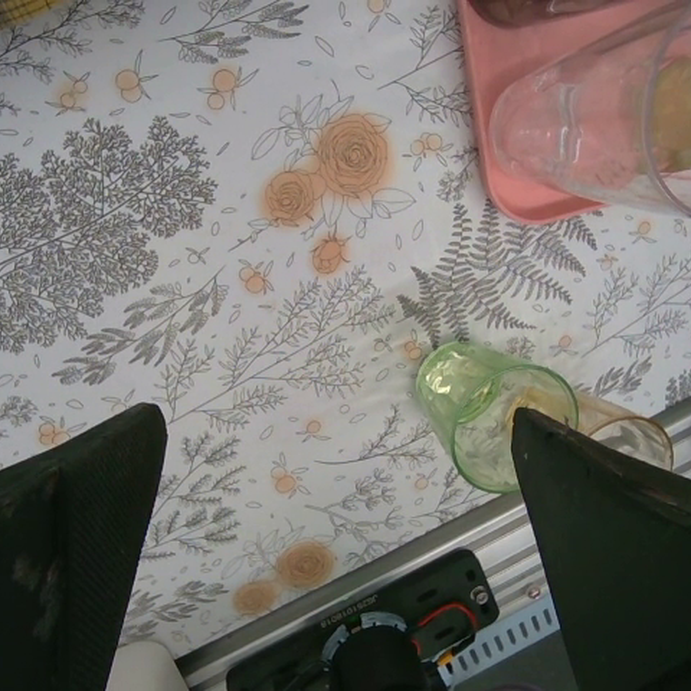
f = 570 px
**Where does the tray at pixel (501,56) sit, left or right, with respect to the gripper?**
right

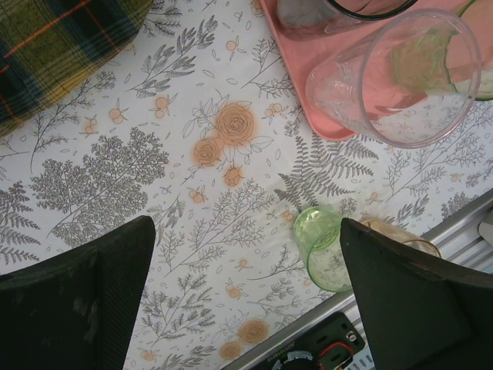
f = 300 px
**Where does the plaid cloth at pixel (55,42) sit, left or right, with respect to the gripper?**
left

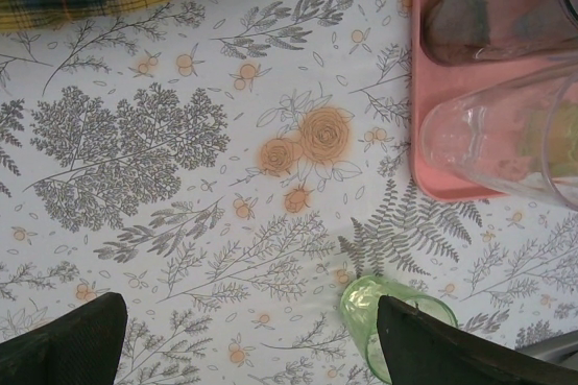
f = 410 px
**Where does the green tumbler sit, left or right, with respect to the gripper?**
right

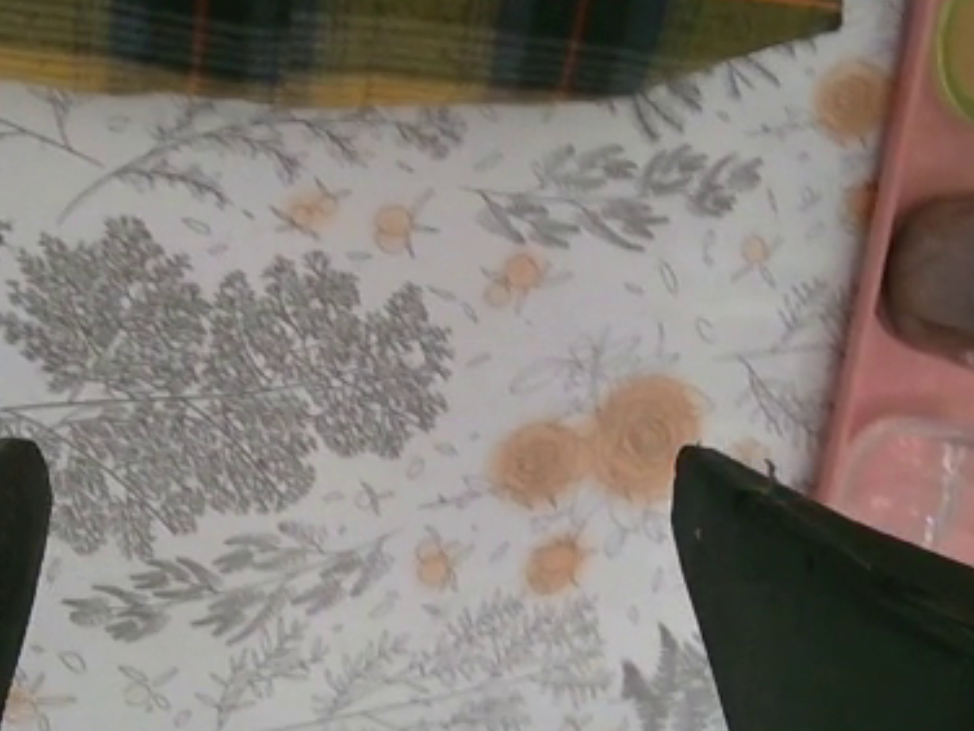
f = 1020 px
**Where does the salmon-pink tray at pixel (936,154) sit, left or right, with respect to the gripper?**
right

